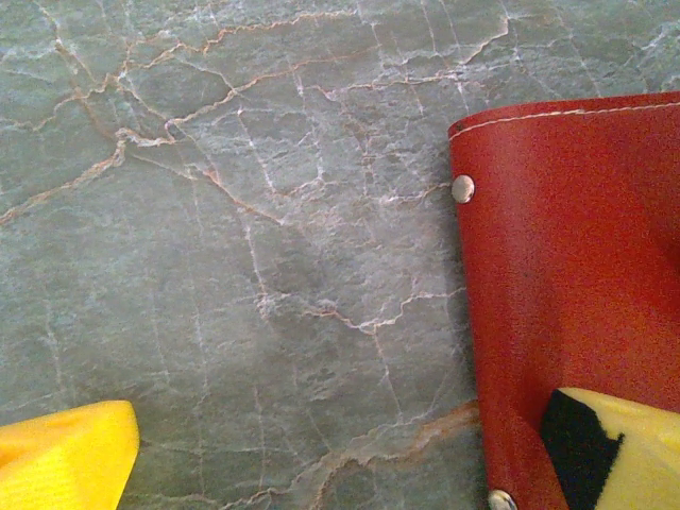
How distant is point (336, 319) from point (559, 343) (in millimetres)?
51

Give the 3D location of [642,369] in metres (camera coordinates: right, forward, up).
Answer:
(0.070, 0.094, -0.026)

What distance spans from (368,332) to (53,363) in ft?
0.245

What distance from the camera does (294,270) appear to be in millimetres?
103

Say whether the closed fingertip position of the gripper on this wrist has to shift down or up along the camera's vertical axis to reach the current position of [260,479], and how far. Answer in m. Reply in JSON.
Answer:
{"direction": "down", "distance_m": 0.018}

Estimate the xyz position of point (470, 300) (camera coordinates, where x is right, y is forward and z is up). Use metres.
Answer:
(0.032, 0.100, -0.011)

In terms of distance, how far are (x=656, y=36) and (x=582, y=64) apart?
0.024 metres

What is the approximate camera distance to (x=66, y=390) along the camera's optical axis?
0.097 meters

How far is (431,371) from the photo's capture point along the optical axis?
10.3cm

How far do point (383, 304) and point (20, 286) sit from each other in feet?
0.285

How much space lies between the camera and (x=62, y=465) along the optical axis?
7.1cm

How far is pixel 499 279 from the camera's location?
0.094m

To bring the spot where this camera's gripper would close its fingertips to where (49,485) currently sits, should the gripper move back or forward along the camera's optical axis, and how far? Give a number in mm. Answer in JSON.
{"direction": "back", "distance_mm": 26}

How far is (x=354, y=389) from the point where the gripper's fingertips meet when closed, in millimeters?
9

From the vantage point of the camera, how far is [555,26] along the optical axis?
0.115m

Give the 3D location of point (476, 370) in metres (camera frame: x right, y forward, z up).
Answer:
(0.034, 0.099, -0.027)

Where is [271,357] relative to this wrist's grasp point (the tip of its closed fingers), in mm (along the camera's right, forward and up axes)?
(-16, 7, 10)

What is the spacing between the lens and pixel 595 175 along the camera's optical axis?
9.4 centimetres

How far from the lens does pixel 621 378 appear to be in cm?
9.4

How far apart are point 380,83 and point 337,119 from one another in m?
0.015

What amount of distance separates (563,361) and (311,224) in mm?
66

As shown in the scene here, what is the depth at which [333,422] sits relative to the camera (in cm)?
10.1
